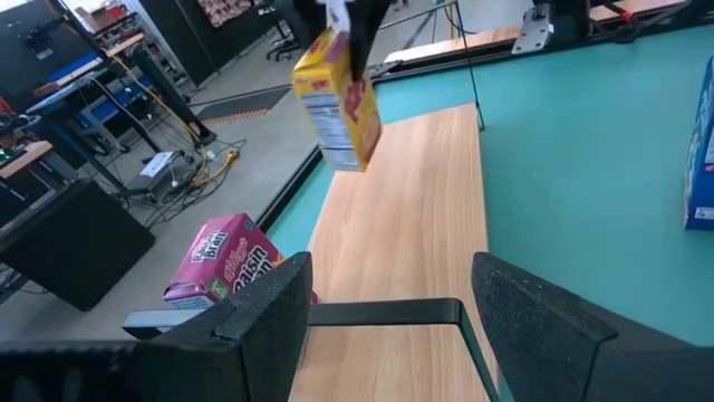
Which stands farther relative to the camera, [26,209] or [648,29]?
[26,209]

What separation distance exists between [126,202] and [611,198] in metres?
3.586

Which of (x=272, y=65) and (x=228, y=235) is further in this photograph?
(x=272, y=65)

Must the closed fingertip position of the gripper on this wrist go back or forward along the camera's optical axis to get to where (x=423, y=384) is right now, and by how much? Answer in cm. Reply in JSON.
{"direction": "forward", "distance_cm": 13.9}

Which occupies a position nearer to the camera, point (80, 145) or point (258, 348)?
point (258, 348)

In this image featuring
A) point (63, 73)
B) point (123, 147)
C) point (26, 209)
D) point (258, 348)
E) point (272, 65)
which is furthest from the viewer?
point (272, 65)

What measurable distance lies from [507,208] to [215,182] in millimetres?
2813

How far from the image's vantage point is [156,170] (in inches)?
122.35

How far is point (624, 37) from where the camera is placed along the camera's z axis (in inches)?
20.63

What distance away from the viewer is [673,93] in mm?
417

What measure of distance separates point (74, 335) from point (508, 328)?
273.4 cm

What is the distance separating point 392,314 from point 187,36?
5905mm

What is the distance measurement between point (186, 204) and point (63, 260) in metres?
0.860

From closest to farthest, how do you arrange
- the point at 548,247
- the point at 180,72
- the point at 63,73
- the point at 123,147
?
the point at 548,247, the point at 63,73, the point at 123,147, the point at 180,72

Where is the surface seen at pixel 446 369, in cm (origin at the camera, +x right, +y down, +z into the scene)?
(6.0, 11.4, 25.1)

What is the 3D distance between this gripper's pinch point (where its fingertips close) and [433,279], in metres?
0.214

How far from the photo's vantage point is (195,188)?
2936 mm

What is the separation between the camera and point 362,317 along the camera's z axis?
0.502 feet

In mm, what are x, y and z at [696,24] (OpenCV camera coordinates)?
(459, -247, 491)

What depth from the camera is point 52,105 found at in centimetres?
257.3

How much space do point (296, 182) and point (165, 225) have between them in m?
2.485

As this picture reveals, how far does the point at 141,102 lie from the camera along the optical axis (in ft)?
11.748

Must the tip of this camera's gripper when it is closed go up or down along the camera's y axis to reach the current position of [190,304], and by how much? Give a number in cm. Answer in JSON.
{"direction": "down", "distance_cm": 4.6}

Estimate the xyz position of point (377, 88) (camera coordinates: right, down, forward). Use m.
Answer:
(0.035, -0.242, 0.754)

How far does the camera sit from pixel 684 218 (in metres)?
0.300

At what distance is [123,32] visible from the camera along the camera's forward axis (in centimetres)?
451.1

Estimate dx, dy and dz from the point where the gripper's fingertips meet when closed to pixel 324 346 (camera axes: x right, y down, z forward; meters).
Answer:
(-0.041, 0.100, 0.194)
